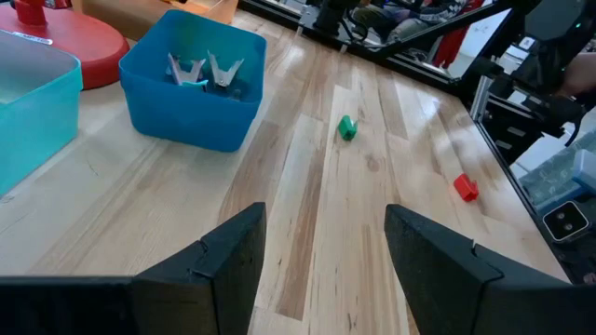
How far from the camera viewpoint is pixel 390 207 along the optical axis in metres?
0.104

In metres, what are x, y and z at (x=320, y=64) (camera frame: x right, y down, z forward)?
(0.041, -0.211, 0.598)

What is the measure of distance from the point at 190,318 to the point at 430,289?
0.059m

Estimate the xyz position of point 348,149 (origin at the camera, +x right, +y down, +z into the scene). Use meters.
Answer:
(0.065, -0.028, 0.403)

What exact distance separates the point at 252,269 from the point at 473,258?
2.24 inches

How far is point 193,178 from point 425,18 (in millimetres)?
663

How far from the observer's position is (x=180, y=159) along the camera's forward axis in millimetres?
291

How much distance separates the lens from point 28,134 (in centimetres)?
20.9

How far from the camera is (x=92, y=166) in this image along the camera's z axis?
25.2 cm

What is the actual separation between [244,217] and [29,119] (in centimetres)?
20.8

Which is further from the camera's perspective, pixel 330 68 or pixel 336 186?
pixel 330 68

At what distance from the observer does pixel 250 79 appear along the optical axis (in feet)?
1.332

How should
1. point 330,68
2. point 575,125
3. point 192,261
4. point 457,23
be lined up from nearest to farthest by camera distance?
point 192,261
point 330,68
point 457,23
point 575,125

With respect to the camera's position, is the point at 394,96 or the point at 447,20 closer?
the point at 394,96

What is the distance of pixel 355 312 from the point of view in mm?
235

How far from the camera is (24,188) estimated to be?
219 mm

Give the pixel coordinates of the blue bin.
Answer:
[191,130]

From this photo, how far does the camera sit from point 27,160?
220 millimetres
